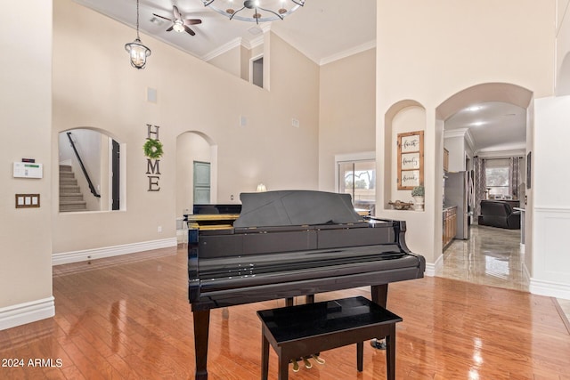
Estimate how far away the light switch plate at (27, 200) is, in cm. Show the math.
Endpoints: (15, 201), (39, 201)
True size ~ 21.3 cm
Apparent size = 39 - 15 = 24 px
Focal length ~ 280 px
Depth = focal length * true size / apparent size = 280 * 21.3 / 24 = 248.5 cm
